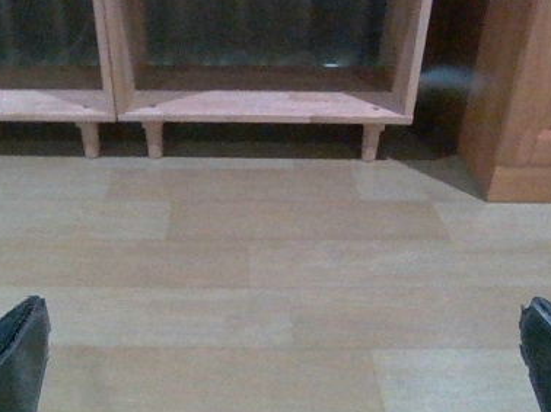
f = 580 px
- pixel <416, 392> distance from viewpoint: 74 cm
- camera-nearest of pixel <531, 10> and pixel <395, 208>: pixel <531, 10>
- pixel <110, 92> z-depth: 117 cm
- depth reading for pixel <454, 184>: 118 cm
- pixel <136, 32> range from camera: 127 cm
